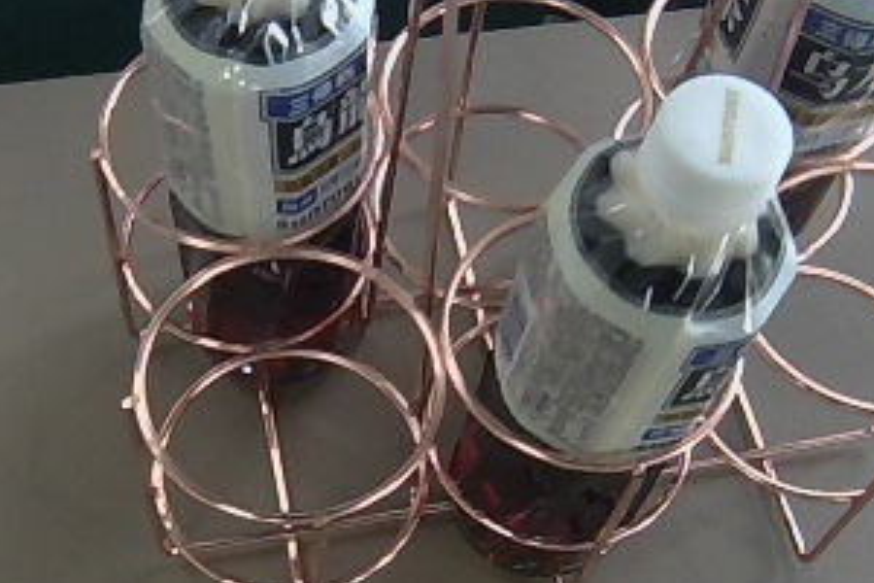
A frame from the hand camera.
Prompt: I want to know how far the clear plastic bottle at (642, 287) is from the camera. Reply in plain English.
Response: Looks like 12.3 in.

